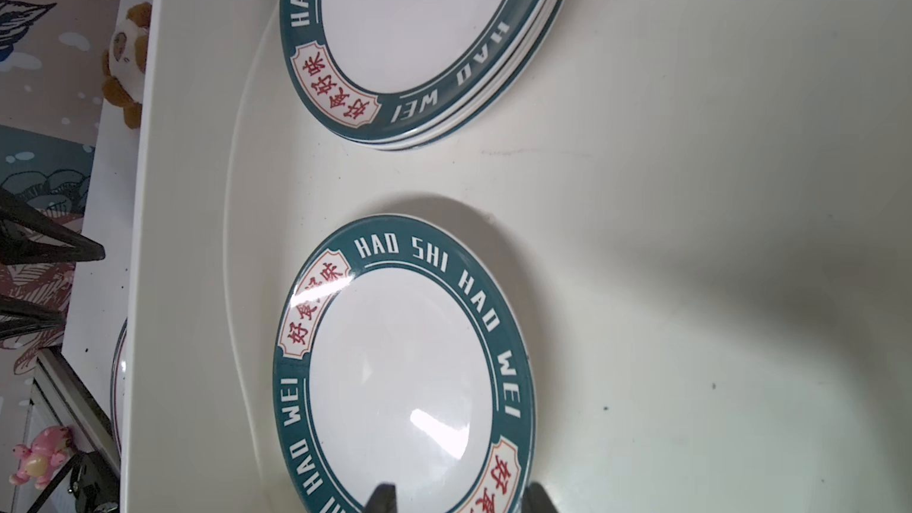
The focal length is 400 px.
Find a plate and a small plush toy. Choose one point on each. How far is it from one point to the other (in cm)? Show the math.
Plate: pixel (403, 371), depth ≈ 22.4 cm
Small plush toy: pixel (40, 457), depth ≈ 46.0 cm
Gap in the image plane ≈ 47.6 cm
Depth gap = 46.0 - 22.4 = 23.6 cm
Total distance = √(gap in the image plane² + depth gap²) = √(47.6² + 23.6²) = 53.1 cm
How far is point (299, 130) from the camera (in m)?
0.264
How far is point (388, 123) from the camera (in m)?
0.197
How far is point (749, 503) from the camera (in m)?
0.144
